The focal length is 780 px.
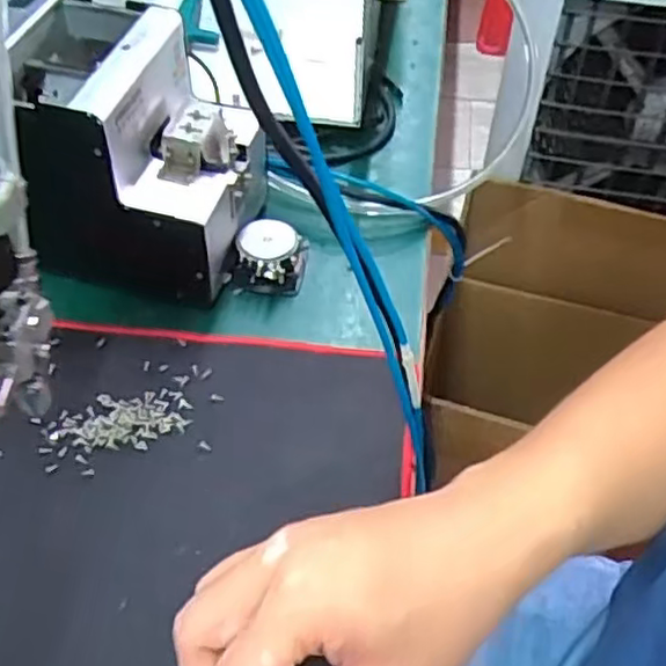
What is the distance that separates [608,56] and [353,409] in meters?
0.578

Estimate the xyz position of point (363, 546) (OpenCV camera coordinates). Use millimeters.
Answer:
(12, 83, 305)

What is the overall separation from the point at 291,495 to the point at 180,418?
8.4 cm

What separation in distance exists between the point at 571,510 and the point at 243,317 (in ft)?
0.877

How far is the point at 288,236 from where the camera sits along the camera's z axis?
0.549 m

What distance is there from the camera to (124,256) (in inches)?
20.04

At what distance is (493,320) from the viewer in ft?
3.342

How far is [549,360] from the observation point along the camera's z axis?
102.7cm

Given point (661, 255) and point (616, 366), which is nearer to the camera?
point (616, 366)

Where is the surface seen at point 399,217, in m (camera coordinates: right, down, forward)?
(0.050, -0.087, 0.593)

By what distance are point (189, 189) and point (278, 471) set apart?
18.8 cm

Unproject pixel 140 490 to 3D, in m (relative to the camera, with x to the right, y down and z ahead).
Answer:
(-0.108, 0.089, 0.437)

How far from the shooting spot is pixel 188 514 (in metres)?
0.430

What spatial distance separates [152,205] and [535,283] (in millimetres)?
617

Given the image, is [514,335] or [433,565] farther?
[514,335]

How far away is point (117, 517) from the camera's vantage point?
426 mm

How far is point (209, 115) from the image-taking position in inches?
19.76

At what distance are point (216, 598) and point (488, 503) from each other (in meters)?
0.119

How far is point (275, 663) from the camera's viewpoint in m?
0.286

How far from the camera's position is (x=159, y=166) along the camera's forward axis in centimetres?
49.9

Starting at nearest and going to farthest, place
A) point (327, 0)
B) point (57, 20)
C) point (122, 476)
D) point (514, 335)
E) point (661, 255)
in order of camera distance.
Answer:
1. point (122, 476)
2. point (57, 20)
3. point (327, 0)
4. point (661, 255)
5. point (514, 335)

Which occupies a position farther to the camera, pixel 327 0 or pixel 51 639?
pixel 327 0

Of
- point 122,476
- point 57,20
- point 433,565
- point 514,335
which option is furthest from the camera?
point 514,335
